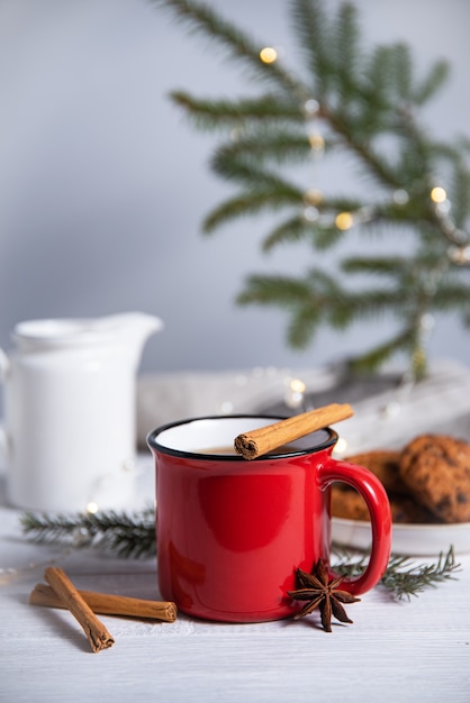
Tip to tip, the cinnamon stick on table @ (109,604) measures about 2.7 inches.
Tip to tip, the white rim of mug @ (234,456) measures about 3.5 inches.
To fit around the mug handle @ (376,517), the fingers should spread 1.3 inches.
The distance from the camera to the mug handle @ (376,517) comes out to 24.3 inches.
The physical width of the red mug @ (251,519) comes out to 3.7 inches.
